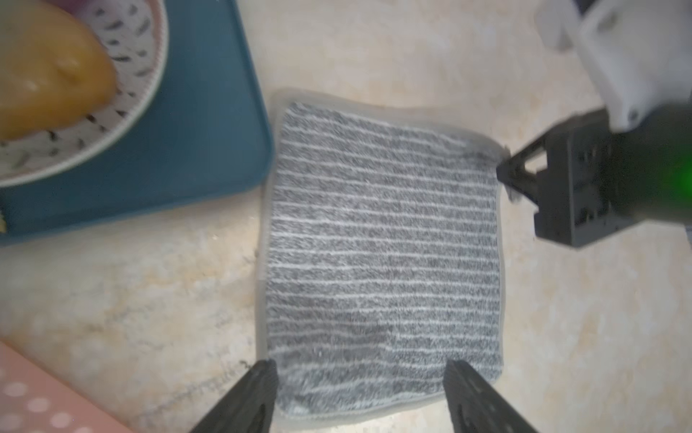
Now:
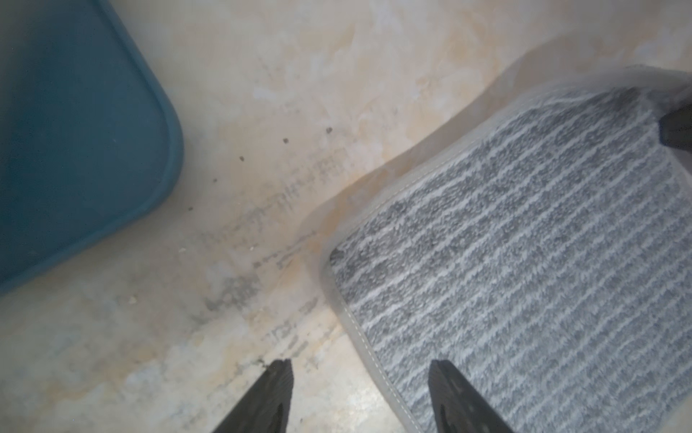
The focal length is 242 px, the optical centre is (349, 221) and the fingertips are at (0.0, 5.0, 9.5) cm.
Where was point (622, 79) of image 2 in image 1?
[485, 145]
